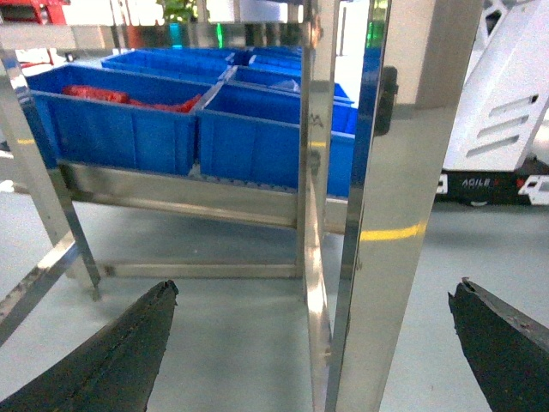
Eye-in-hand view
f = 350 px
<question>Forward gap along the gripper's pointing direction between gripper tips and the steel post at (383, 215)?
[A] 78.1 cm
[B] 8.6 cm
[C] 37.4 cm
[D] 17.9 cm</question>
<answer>B</answer>
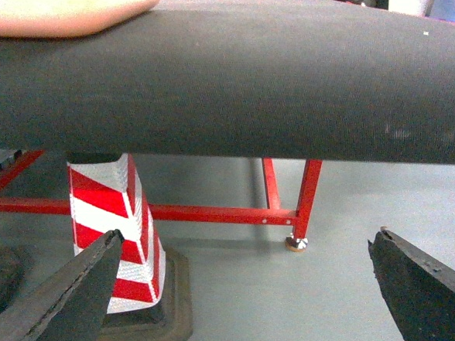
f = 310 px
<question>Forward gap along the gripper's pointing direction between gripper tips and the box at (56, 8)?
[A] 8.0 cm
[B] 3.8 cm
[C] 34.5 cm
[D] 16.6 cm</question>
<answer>D</answer>
